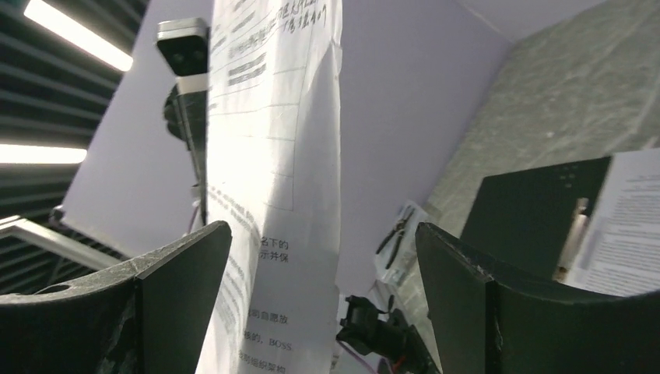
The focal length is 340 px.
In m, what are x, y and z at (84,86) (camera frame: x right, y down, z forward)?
(-2.021, -0.797, 2.681)

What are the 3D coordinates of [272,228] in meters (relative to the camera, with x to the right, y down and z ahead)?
(-0.023, 0.016, 0.122)

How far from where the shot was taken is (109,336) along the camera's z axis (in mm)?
70

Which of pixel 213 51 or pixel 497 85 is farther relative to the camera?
pixel 497 85

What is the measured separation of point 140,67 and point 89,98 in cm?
247.6

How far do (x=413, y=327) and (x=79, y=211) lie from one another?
93.8cm

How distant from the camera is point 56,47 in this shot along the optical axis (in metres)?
2.33

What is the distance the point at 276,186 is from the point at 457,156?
0.83m

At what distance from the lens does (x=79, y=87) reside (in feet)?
8.69

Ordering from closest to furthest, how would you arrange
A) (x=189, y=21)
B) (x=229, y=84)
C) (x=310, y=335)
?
1. (x=310, y=335)
2. (x=229, y=84)
3. (x=189, y=21)

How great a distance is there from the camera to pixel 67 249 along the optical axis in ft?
2.56

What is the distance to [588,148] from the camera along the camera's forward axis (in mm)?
481

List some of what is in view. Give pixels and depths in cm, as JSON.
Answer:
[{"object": "folder", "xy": [529, 202], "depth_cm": 54.1}, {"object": "metal clip", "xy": [576, 226], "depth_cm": 43.3}]

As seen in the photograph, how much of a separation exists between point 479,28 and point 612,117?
1.723ft

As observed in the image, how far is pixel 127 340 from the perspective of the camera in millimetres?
77

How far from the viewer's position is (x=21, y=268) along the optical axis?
3.44 metres

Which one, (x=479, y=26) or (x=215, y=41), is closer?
(x=215, y=41)

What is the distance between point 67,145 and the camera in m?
2.83
